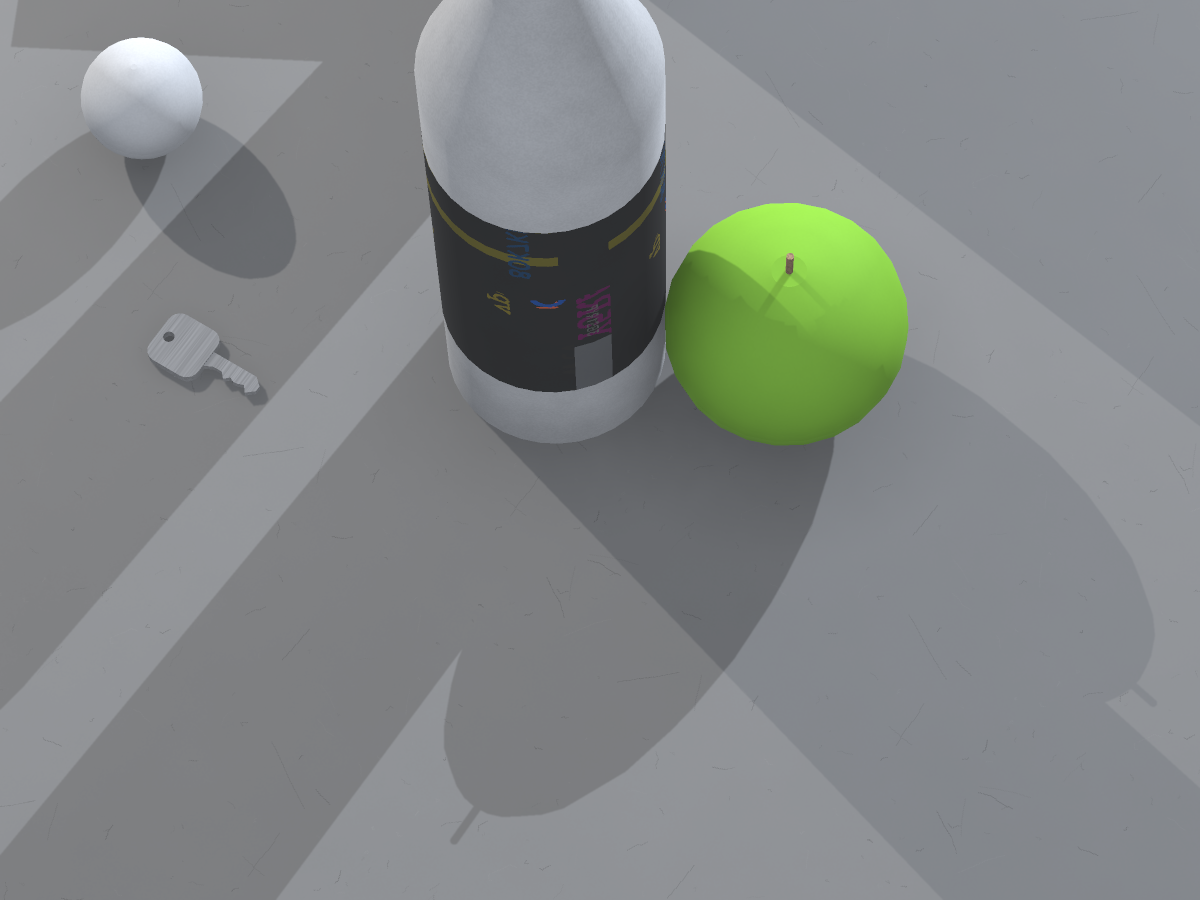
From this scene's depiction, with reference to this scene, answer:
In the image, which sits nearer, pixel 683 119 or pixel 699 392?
pixel 699 392

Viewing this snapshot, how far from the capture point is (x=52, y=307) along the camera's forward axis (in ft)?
4.27

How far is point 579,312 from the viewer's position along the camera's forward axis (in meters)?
1.19

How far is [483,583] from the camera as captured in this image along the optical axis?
4.110 feet

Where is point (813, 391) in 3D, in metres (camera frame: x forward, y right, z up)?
(1.218, 0.070, 0.019)

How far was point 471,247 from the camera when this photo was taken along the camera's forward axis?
1163 mm

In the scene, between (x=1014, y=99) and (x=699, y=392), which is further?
(x=1014, y=99)

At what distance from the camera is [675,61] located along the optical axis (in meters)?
1.34

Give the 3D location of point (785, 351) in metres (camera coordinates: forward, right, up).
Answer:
(1.211, 0.061, 0.032)

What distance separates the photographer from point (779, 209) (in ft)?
4.06

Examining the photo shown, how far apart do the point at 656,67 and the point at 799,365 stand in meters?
0.14

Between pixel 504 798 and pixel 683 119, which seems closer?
pixel 504 798

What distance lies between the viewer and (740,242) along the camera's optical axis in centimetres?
122.6

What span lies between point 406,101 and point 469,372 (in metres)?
0.13

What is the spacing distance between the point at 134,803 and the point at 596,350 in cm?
21.3

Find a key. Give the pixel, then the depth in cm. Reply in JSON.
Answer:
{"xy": [195, 353], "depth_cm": 128.8}

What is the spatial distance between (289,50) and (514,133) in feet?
0.88

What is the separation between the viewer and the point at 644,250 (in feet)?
3.88
